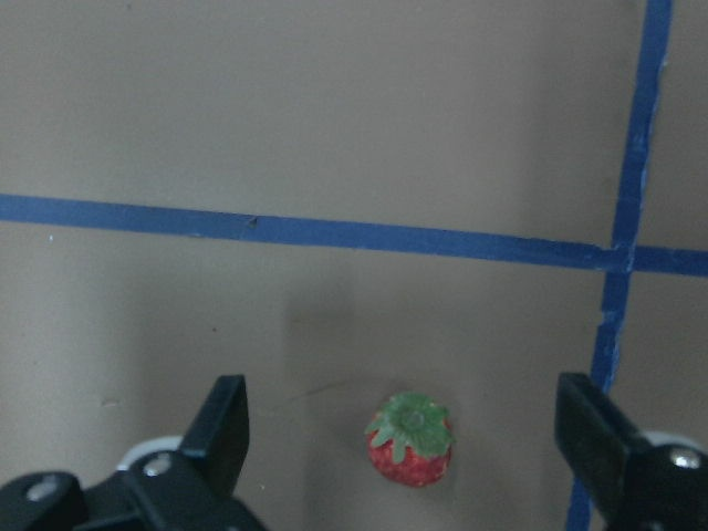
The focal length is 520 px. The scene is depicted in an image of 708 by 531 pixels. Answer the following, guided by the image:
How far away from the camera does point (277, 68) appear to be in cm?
18.3

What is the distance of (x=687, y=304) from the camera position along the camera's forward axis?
197 mm

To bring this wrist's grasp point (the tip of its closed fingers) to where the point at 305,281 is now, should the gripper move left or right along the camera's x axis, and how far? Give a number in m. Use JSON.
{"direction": "left", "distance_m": 0.033}

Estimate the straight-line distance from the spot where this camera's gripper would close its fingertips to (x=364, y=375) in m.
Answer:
0.041

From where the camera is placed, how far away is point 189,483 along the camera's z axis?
0.094 m

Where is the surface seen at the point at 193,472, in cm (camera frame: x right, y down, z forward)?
(-3.2, 4.0, 9.8)

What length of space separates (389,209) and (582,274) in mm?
77

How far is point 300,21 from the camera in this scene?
0.181 meters

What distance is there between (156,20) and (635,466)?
195mm

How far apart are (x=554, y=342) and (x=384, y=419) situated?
71 millimetres

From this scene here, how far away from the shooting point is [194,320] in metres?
0.195

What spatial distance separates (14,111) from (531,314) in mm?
203

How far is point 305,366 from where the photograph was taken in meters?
0.198

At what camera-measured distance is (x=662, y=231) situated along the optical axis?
193 mm

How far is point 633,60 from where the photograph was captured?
185 mm

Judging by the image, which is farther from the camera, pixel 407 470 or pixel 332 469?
pixel 332 469

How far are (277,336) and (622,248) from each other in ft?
0.440

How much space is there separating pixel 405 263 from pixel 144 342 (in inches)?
4.06

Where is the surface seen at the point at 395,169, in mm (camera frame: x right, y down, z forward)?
(12, -34, 189)

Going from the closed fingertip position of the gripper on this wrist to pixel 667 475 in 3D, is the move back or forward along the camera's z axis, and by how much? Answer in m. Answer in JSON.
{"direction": "back", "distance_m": 0.064}

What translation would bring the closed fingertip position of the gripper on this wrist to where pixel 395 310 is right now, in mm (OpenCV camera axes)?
(1, -21, 37)

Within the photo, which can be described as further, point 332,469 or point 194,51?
point 332,469

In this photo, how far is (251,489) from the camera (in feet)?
0.671

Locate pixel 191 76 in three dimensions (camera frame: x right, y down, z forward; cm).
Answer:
(-6.1, -6.6, 18.3)
